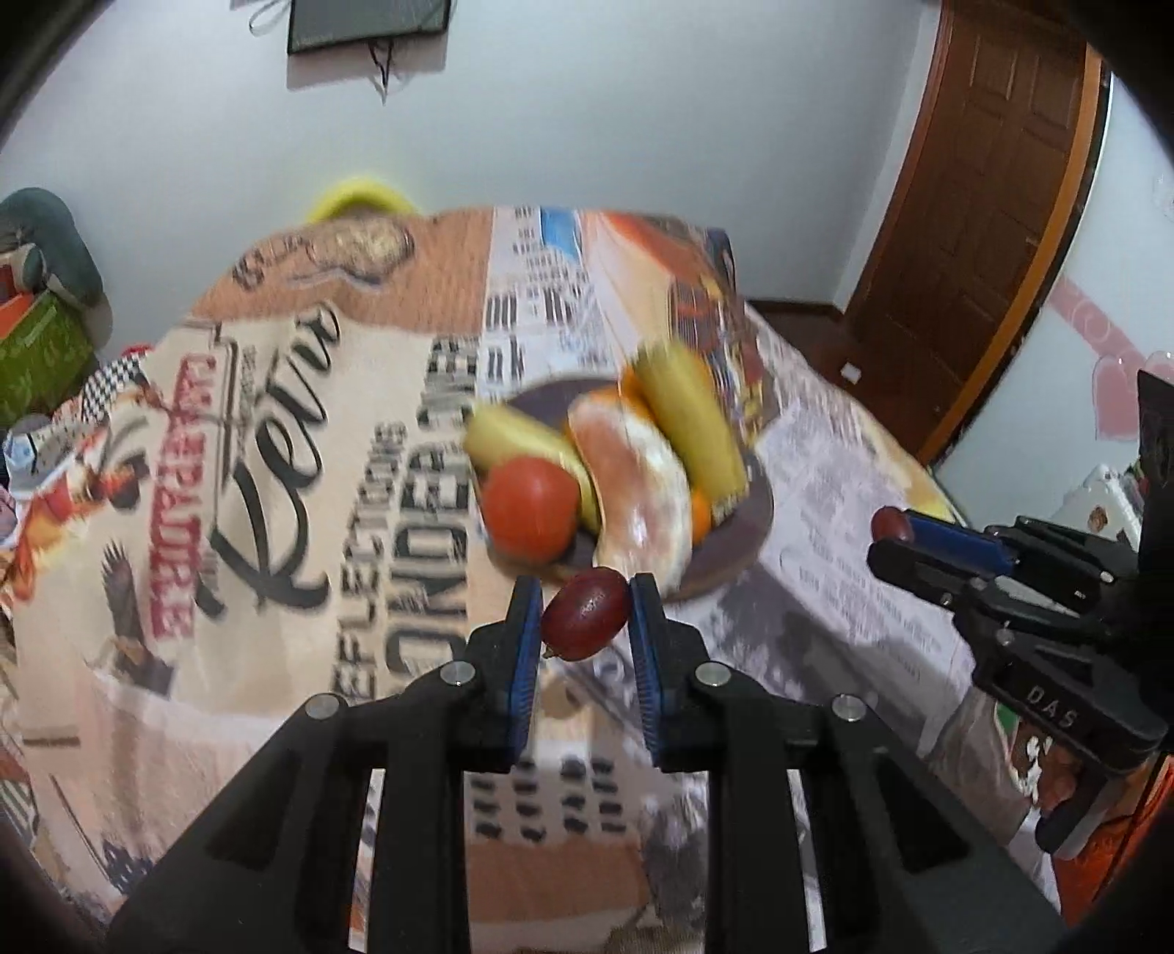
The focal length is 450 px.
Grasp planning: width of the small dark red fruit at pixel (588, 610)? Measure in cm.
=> 1.8
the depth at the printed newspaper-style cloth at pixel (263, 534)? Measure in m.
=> 0.216
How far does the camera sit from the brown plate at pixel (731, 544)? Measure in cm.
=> 25.8
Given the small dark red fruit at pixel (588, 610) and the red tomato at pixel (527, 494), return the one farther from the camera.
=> red tomato
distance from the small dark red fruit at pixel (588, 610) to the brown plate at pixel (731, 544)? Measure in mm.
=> 171
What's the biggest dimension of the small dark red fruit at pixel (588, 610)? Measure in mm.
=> 28
